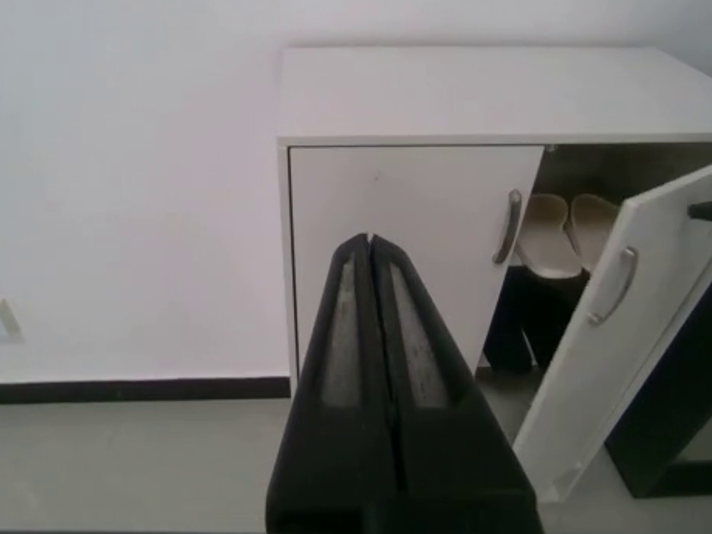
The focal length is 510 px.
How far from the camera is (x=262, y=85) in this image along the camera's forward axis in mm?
685

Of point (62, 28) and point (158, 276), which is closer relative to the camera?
point (62, 28)

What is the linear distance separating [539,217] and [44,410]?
1046 millimetres

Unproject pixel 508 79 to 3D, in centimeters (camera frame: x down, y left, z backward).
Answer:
(-20.9, -17.0, -57.9)

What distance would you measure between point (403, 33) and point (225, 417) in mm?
812

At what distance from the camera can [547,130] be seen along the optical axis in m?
0.476

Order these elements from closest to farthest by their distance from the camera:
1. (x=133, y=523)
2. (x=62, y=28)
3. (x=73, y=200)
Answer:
(x=62, y=28) → (x=73, y=200) → (x=133, y=523)

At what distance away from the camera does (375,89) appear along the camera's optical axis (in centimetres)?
54.0

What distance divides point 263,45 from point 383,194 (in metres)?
0.312

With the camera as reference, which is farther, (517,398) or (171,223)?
(517,398)

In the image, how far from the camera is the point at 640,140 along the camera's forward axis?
480mm

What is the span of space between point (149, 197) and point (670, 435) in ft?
3.069

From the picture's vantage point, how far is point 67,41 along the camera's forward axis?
24.65 inches

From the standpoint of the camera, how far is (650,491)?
3.186 feet

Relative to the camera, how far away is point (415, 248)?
0.534 meters

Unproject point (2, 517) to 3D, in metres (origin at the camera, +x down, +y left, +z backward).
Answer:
(0.469, 0.661, -0.896)

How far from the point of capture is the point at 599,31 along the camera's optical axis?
690 mm

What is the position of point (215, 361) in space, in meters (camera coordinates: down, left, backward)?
(0.196, 0.292, -1.034)

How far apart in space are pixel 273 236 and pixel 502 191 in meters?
0.425

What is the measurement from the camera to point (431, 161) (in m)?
0.472

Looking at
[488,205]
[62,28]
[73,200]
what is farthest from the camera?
[73,200]

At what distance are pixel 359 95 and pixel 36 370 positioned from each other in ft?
2.978

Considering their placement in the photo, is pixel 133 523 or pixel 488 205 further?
pixel 133 523
